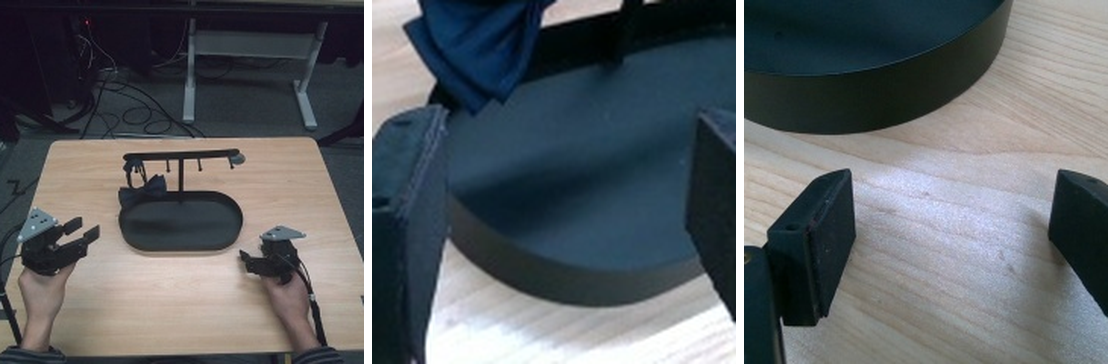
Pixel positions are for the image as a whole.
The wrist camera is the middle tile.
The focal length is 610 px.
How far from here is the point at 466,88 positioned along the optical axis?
9.32 inches

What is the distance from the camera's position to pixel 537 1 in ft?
0.781

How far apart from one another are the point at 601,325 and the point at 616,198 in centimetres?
6.7

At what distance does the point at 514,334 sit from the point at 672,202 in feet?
0.351

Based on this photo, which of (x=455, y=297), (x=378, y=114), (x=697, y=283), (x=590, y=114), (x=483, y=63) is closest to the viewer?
(x=483, y=63)

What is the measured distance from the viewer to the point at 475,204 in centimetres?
28.5

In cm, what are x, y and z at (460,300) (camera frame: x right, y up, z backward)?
(-3.9, -4.8, -25.6)

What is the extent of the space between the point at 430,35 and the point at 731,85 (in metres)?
0.214

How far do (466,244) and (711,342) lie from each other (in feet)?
0.361

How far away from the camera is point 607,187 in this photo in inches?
12.11

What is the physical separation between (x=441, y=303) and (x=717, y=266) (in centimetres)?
17.6

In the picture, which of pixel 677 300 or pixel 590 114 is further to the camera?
pixel 590 114

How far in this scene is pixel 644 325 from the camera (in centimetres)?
26.5

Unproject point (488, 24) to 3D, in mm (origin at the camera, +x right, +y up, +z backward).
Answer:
(-26, 62, -236)

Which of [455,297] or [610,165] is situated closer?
[455,297]

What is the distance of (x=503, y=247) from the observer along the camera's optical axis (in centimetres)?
24.8

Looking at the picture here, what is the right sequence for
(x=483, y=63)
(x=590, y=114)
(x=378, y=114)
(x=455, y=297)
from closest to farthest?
(x=483, y=63)
(x=455, y=297)
(x=378, y=114)
(x=590, y=114)

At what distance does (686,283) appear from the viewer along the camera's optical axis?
11.14 inches

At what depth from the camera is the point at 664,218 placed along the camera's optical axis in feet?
0.992

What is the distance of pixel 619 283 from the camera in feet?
0.828

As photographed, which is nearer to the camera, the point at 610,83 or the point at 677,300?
the point at 677,300

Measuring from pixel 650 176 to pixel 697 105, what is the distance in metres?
0.070

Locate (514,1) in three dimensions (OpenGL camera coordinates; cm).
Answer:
(-1.6, 7.2, -23.9)
